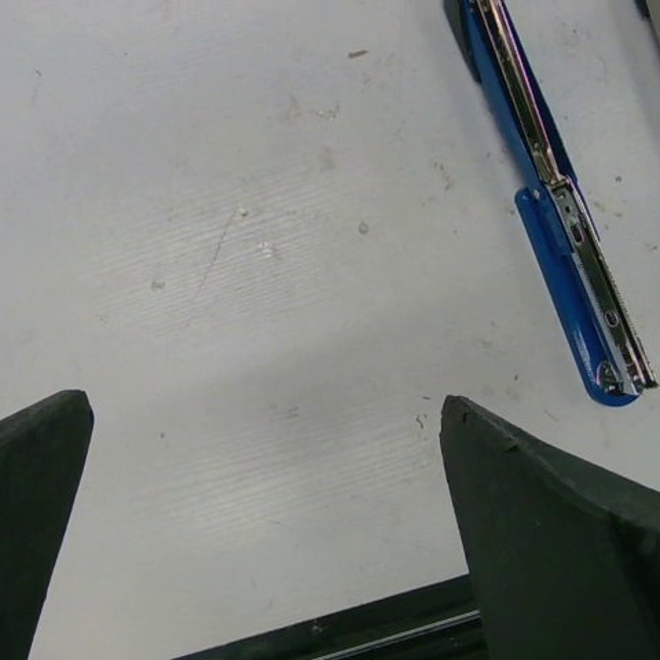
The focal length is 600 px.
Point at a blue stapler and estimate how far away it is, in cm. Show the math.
Position in the image: (552, 205)
Edge pixels: (519, 209), (576, 186)
Span in pixels = √((576 − 519)² + (209 − 186)²) = 61 px
True span ≈ 3.6 cm
Distance from the camera = focal length × true span / span in pixels = 600 × 3.6 / 61 = 35.4 cm
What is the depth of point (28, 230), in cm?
38.4
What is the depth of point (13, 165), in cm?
38.1
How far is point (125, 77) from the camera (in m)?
0.377
